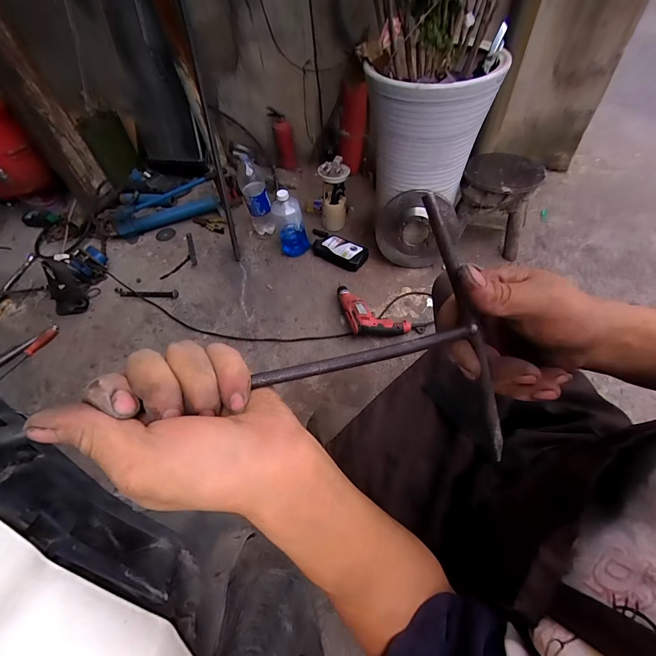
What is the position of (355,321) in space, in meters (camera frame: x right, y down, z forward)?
(0.087, -0.021, 1.053)

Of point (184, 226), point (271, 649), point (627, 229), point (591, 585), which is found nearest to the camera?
point (591, 585)

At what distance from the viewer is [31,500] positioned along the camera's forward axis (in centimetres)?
17.1

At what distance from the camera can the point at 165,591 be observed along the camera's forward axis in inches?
7.58

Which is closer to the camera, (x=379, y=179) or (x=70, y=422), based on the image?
(x=70, y=422)

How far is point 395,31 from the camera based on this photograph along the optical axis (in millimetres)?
818

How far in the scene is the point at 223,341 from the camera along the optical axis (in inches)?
44.80

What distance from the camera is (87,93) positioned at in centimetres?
170.1

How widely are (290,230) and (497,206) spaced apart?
728 mm

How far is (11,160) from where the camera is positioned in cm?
141.4

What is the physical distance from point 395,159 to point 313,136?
2.376 ft

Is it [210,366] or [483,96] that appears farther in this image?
[483,96]

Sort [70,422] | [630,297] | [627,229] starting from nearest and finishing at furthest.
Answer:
[70,422] → [630,297] → [627,229]

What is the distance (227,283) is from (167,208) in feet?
2.080

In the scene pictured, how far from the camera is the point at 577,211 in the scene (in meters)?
1.339

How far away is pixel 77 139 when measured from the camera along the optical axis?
1.473m

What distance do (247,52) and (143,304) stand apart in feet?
3.564

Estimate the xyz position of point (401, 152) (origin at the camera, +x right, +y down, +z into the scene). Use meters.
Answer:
(0.229, -0.546, 1.023)

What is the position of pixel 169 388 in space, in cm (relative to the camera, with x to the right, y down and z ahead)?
(-8.0, 3.1, 16.6)

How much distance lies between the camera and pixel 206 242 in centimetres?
143.8

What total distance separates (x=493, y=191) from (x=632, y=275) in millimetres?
554

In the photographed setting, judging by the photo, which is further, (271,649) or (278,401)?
(271,649)

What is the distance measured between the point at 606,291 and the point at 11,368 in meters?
1.999
